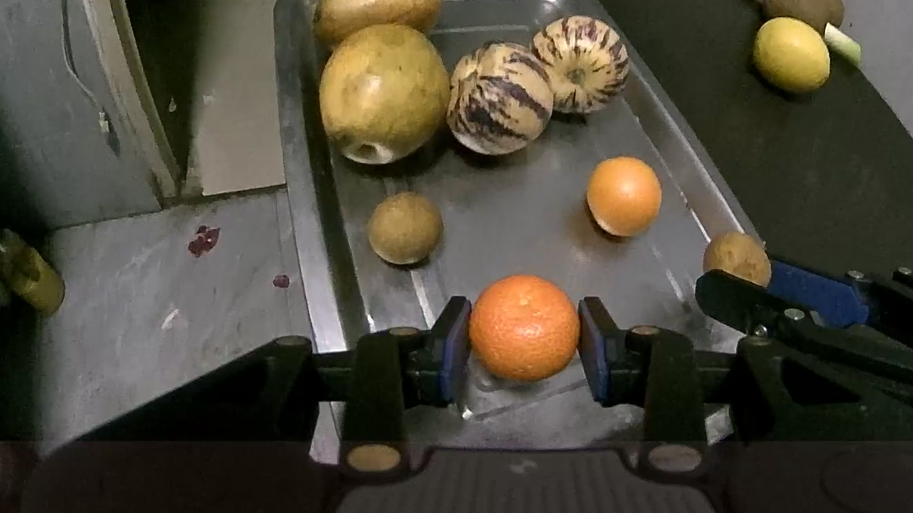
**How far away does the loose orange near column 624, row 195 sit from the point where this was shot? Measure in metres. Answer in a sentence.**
The loose orange near column 624, row 195 is at a depth of 0.215 m.

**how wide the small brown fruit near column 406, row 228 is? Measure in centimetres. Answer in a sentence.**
The small brown fruit near column 406, row 228 is approximately 2.7 cm in width.

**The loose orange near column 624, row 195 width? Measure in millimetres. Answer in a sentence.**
Measured across, the loose orange near column 624, row 195 comes to 34 mm.

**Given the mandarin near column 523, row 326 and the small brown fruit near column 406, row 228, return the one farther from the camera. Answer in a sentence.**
In terms of distance to the camera, between the mandarin near column 523, row 326 and the small brown fruit near column 406, row 228 the larger belongs to the small brown fruit.

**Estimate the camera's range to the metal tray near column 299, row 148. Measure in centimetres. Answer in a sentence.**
The camera is separated from the metal tray near column 299, row 148 by 20.1 cm.

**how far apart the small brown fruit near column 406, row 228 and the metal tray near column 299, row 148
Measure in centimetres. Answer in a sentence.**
Between the small brown fruit near column 406, row 228 and the metal tray near column 299, row 148, the distance is 6.3 cm.

